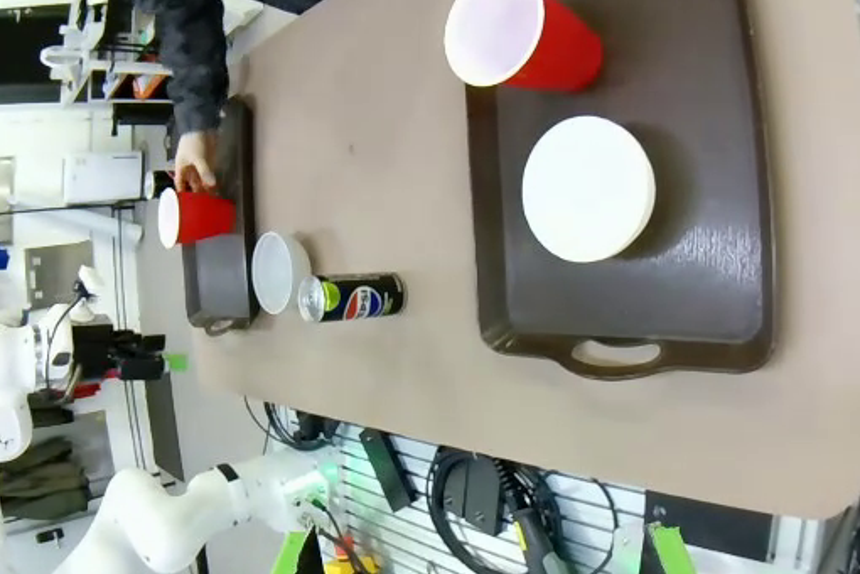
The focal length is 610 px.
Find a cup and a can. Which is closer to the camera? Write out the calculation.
Cup: at (508, 32), depth ≈ 43.8 cm
Can: at (343, 297), depth ≈ 62.9 cm
Comparison: 43.8 < 62.9
Closer to the camera: cup
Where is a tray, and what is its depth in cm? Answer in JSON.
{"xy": [688, 292], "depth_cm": 46.8}
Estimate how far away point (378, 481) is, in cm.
104.0
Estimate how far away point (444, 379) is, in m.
0.68
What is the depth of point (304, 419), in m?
1.10
